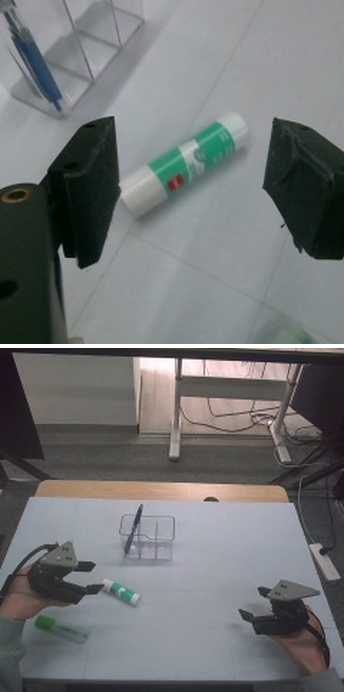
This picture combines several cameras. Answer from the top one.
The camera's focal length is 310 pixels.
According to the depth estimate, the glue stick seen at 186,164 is 7.8 in from the camera.
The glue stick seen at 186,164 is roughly 0.9 in across.
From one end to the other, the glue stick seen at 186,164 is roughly 3.7 in.
